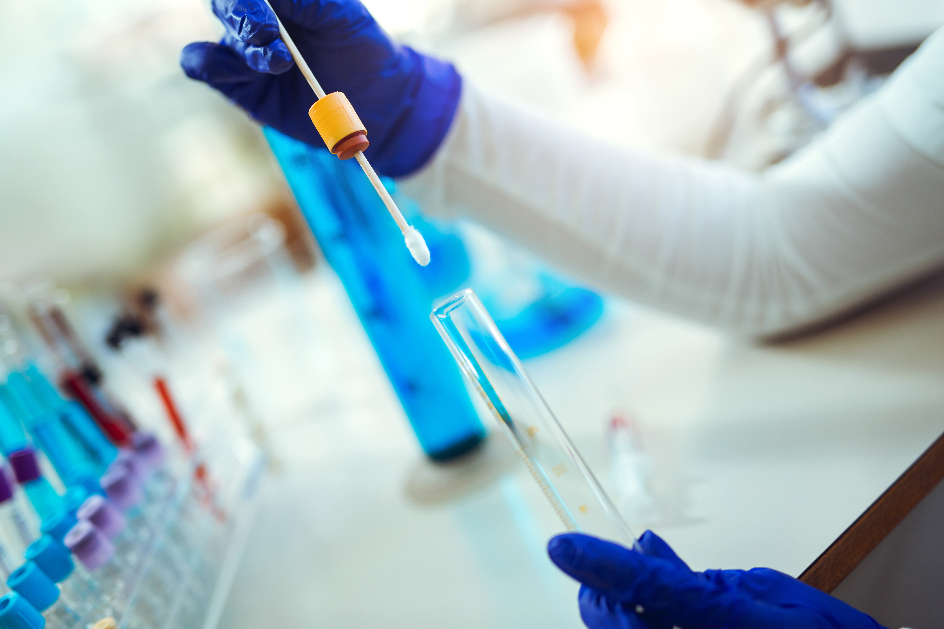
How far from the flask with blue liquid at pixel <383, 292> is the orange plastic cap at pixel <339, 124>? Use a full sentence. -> The estimated distance from the flask with blue liquid at pixel <383, 292> to the orange plastic cap at pixel <339, 124> is 0.181m.
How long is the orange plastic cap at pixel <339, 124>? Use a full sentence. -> The span of the orange plastic cap at pixel <339, 124> along its longest direction is 0.021m.
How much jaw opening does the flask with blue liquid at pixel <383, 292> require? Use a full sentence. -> The flask with blue liquid at pixel <383, 292> has a width of 0.049m.
